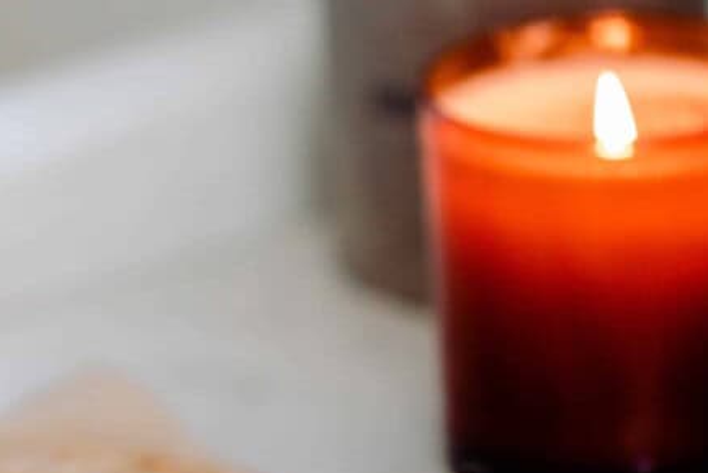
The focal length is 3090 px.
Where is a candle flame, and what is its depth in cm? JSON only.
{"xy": [613, 120], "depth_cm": 62.6}
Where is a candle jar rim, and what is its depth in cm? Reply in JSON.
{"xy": [640, 41], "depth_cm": 67.1}
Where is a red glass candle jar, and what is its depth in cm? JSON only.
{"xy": [617, 259], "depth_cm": 62.5}
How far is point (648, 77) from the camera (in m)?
0.667
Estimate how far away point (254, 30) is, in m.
0.804
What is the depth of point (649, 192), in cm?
61.8
